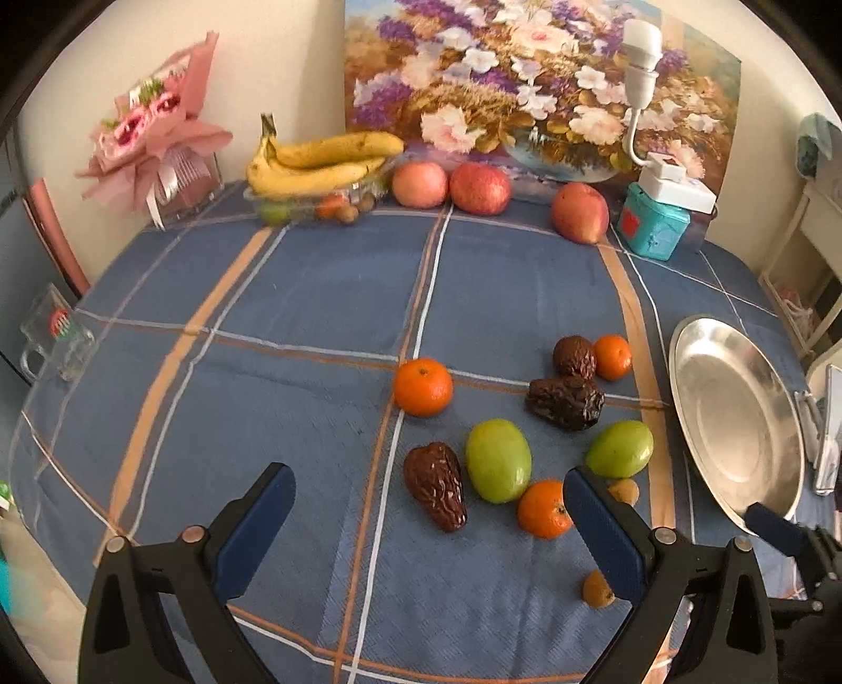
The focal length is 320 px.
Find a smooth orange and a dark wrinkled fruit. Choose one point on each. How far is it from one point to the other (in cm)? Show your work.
Smooth orange: at (422, 388), depth ≈ 20.1 cm
Dark wrinkled fruit: at (431, 469), depth ≈ 17.2 cm
Gap across the image ≈ 4.3 cm
Depth gap = 20.1 - 17.2 = 2.9 cm
Total distance = √(gap across the image² + depth gap²) = √(4.3² + 2.9²) = 5.2 cm
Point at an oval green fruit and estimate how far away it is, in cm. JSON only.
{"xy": [498, 456], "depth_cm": 17.2}
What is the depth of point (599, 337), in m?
0.257
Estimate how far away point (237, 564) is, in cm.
6.1
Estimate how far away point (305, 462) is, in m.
0.198
